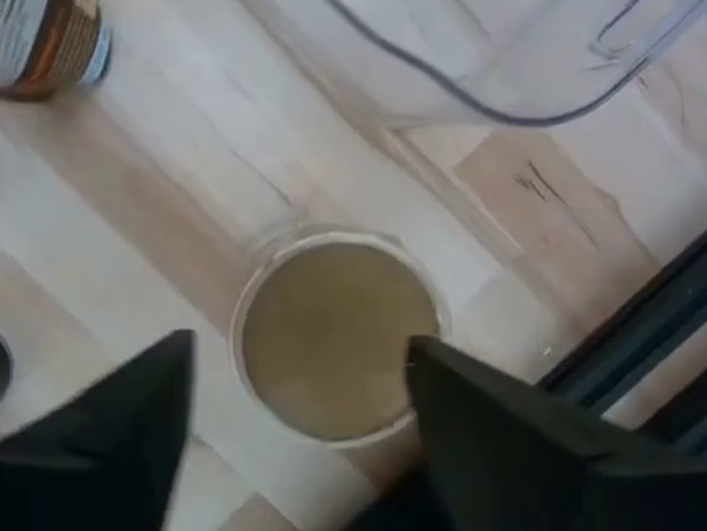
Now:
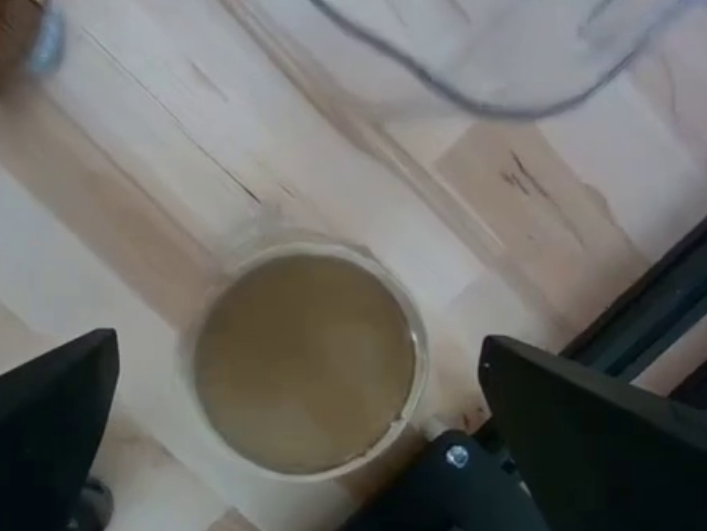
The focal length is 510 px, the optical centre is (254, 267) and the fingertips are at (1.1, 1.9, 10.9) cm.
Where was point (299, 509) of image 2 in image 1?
[326, 491]
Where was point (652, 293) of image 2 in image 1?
[666, 291]
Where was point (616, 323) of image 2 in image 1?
[632, 319]
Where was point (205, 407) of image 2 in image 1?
[252, 383]
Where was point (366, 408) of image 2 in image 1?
[390, 387]
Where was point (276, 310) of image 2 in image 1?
[317, 293]
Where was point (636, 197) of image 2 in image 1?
[648, 203]
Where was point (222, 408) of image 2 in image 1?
[268, 385]
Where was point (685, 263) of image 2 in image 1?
[697, 264]
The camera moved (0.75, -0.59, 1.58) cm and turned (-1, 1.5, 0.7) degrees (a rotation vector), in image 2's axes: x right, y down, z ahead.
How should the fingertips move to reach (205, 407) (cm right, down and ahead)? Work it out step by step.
In image 1: (252, 383)
Lens distortion: small
Corrected for the turn = (252, 383) rotated by (1, -1.5, -0.7) degrees = (240, 374)
Disparity in x = 240 − 205 = 35 px
Pixels from centre = 240 − 254 = -14 px
Depth = (focal length × move right − pixels from centre × move ahead) / disparity = (510 × 0.75 − (-14) × 1.58) / 35 = (382.5 − (-22.12)) / 35 = 404.62 / 35 = 11.6 cm
Right of the camera = (x − centre x) × depth / focal length = (205 − 254) × 11.6 / 510 = -1.1 cm
Down from the camera = (y − centre y) × depth / focal length = (407 − 267) × 11.6 / 510 = 3.2 cm
From the fingertips = (right, down, depth) − fingertips = (-1.1, 3.2, 11.6) − (1.1, 1.9, 10.9) = (-2.2, 1.3, 0.7) cm
If I closed now, would that point be between the fingertips? maybe
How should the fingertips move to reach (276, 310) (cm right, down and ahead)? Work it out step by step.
In image 1: (317, 293)
Lens distortion: small
Corrected for the turn = (317, 293) rotated by (1, -1.5, -0.7) degrees = (304, 283)
Disparity in x = 304 − 276 = 28 px
Pixels from centre = 304 − 254 = 50 px
Depth = (focal length × move right − pixels from centre × move ahead) / disparity = (510 × 0.75 − 50 × 1.58) / 28 = (382.5 − 79) / 28 = 303.5 / 28 = 10.8 cm
Right of the camera = (x − centre x) × depth / focal length = (276 − 254) × 10.8 / 510 = 0.5 cm
Down from the camera = (y − centre y) × depth / focal length = (310 − 267) × 10.8 / 510 = 0.9 cm
From the fingertips = (right, down, depth) − fingertips = (0.5, 0.9, 10.8) − (1.1, 1.9, 10.9) = (-0.6, -1.0, -0.1) cm
If I closed now, would that point be between the fingertips? yes
